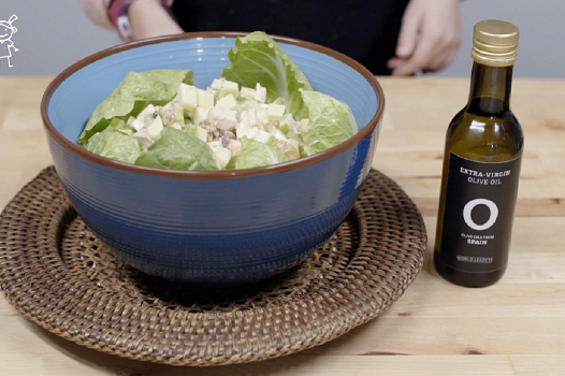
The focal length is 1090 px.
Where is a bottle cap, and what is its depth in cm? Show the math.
Pixel: (495, 43)
Edge pixels: (474, 27), (517, 58)
Size in pixels = sqrt((517 - 474)^2 + (58 - 27)^2) = 53 px
True size ≈ 3.6 cm
Depth = focal length * true size / size in pixels = 1090 * 3.6 / 53 = 74.0 cm
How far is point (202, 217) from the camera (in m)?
0.721
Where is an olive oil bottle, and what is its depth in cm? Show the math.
Pixel: (480, 167)
Edge pixels: (467, 285), (497, 20)
Size in pixels = sqrt((497 - 467)^2 + (285 - 20)^2) = 267 px
True size ≈ 19.3 cm
Depth = focal length * true size / size in pixels = 1090 * 19.3 / 267 = 78.8 cm
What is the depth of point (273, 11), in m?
1.248
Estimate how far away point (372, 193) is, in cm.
91.2
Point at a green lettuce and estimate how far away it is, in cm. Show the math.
Pixel: (135, 97)
Edge pixels: (77, 140), (190, 70)
Size in pixels = sqrt((190 - 77)^2 + (140 - 70)^2) = 133 px
True size ≈ 10.3 cm
Depth = focal length * true size / size in pixels = 1090 * 10.3 / 133 = 84.4 cm
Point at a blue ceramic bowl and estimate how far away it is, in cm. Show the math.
Pixel: (208, 200)
Edge pixels: (54, 161), (363, 181)
Size in pixels = sqrt((363 - 54)^2 + (181 - 161)^2) = 310 px
True size ≈ 21.4 cm
Depth = focal length * true size / size in pixels = 1090 * 21.4 / 310 = 75.2 cm
